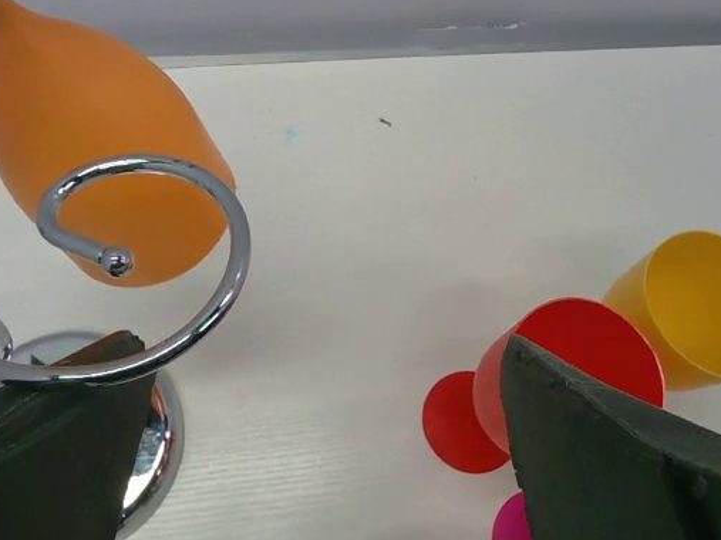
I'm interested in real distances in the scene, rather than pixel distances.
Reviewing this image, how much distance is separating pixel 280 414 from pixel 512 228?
24.8cm

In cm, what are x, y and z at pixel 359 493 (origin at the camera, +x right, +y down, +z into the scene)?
(-0.1, 15.6, 42.7)

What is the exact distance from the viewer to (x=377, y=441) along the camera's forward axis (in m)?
0.442

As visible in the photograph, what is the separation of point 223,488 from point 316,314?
14.1cm

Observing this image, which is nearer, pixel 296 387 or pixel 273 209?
pixel 296 387

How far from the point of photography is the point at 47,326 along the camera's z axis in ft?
1.436

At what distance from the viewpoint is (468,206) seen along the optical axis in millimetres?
529

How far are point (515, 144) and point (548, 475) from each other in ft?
1.591

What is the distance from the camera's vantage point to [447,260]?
506mm

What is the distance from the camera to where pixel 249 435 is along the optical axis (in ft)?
1.414

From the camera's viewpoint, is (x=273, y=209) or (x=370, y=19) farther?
(x=370, y=19)

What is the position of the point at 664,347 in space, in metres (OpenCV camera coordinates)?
(0.158, 0.040, 0.323)

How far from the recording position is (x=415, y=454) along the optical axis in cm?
44.3

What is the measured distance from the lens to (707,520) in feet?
0.208

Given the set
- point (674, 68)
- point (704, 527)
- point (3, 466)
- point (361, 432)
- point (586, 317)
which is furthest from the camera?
point (674, 68)

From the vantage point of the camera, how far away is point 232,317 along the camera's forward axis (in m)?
0.460

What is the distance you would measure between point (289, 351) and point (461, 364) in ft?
0.431
